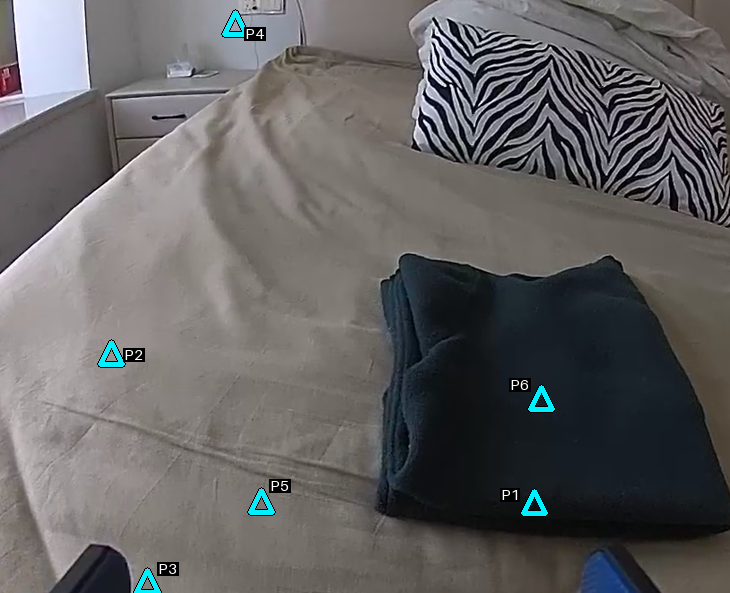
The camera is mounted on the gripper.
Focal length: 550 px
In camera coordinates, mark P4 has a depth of 1847 mm.
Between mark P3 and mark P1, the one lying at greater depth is mark P1.
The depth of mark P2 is 377 mm.
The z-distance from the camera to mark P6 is 334 mm.
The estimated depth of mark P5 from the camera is 279 mm.
